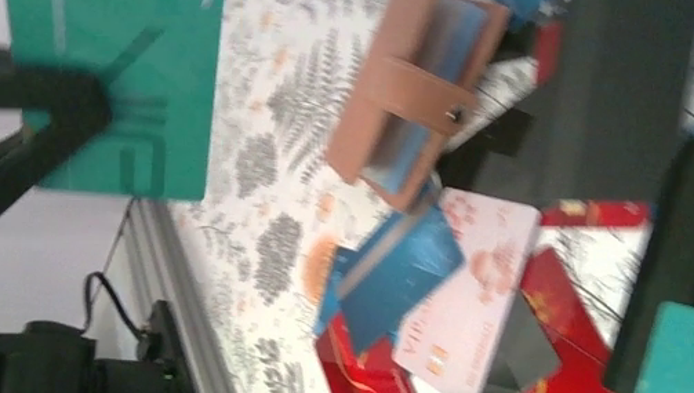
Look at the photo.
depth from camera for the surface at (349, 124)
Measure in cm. 31 cm
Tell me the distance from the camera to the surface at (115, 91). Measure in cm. 16 cm
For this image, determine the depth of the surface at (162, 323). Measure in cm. 51 cm
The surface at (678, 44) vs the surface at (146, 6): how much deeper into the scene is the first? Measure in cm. 7 cm
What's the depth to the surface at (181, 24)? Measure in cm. 15 cm
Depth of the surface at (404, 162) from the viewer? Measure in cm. 30 cm
